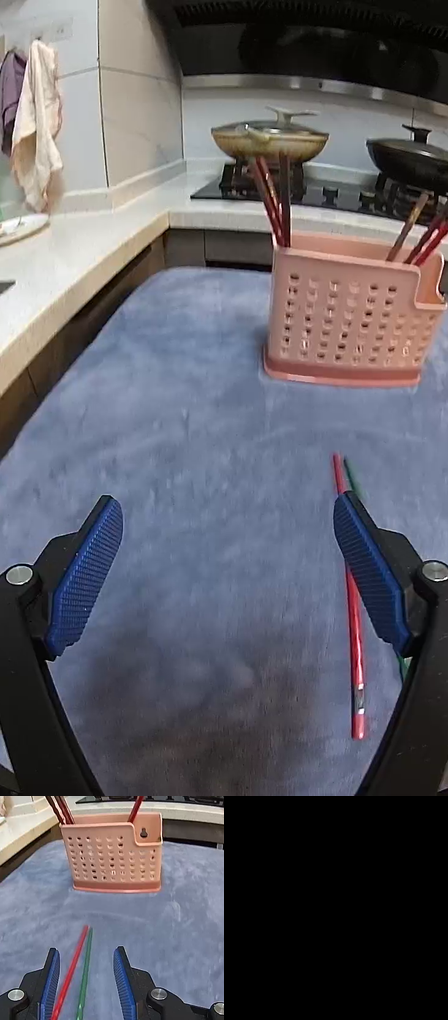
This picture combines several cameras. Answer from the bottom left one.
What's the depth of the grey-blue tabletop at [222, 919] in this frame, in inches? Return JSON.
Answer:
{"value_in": 13.8}
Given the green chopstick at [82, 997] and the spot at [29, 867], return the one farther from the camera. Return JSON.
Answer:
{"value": "spot at [29, 867]"}
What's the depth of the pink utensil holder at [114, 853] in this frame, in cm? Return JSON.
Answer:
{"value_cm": 37.7}
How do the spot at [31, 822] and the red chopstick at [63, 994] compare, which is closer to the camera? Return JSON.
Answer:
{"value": "red chopstick at [63, 994]"}
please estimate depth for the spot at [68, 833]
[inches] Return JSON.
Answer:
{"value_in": 14.4}
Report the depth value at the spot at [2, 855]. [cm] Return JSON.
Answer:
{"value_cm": 55.4}
